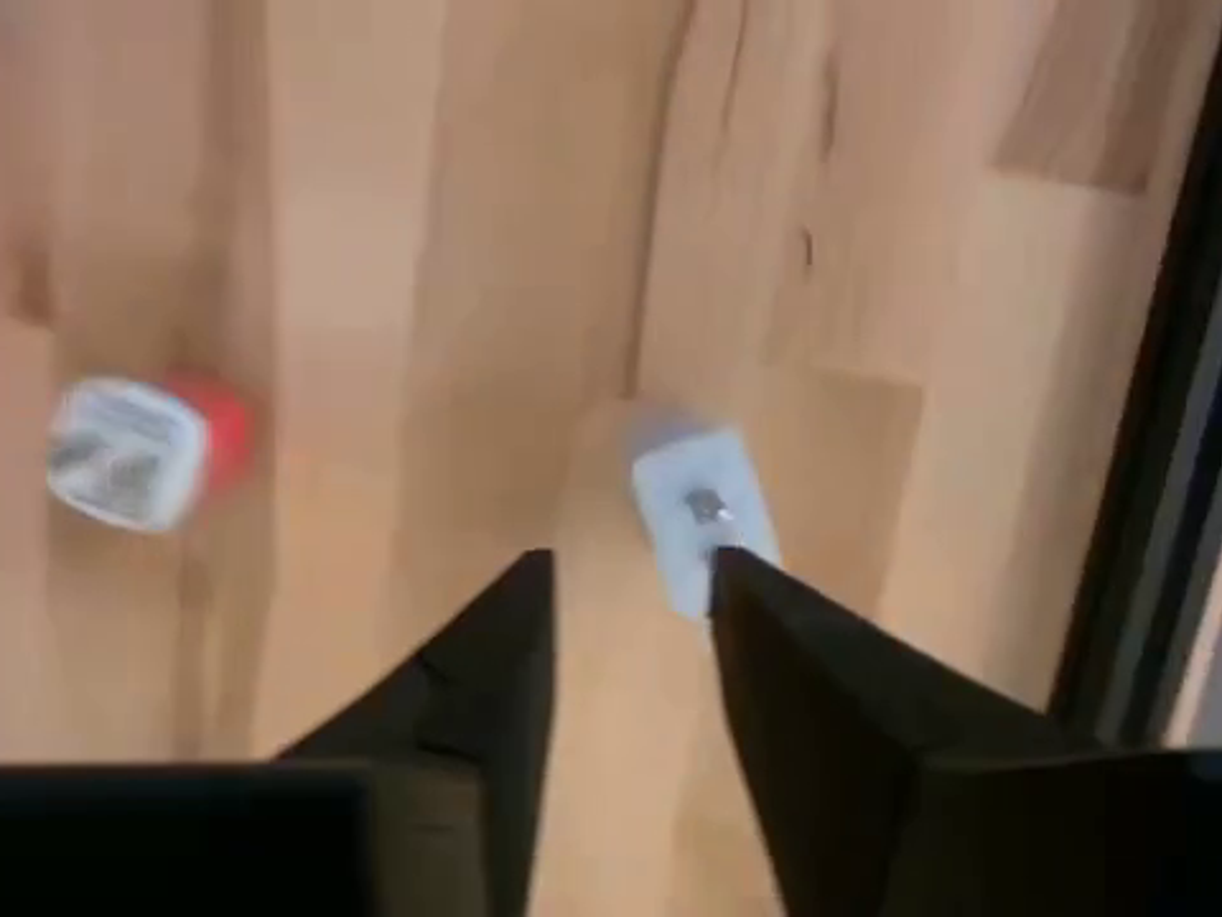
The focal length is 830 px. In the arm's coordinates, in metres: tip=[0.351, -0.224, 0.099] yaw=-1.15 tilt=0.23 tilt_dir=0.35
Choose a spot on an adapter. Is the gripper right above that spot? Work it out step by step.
Adapter: pixel (688, 505)
Where the gripper would land: (606, 465)
Error right in the image ≈ 0.014 m
Error up in the image ≈ -0.001 m
Image right, in the arm's axes = (cos(yaw), sin(yaw)) = (cos(-1.15), sin(-1.15)) = (0.408, -0.913)
Image up, in the arm's axes = (-sin(yaw), cos(yaw)) = (0.913, 0.408)
Move = error right * image right + error up * image up = 0.014 * (0.408, -0.913) + (-0.001) * (0.913, 0.408) = (0.005, -0.013) m
New position = tip + move = (0.351, -0.224) + (0.005, -0.013) = (0.356, -0.237) m
Distance to move = sqrt(0.005^2 + (-0.013)^2) = 0.014 m
Lined up (within 0.02 m)? 0.014 < 0.02, so yes
